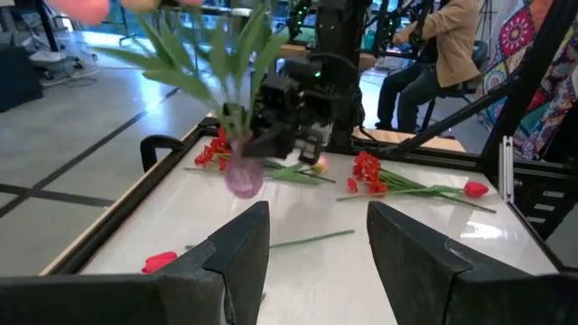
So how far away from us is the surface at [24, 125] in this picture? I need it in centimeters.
231.6cm.

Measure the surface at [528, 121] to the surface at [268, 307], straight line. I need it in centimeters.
307.9cm.

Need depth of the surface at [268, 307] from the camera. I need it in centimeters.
37.4cm.

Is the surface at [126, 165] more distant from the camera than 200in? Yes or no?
No.

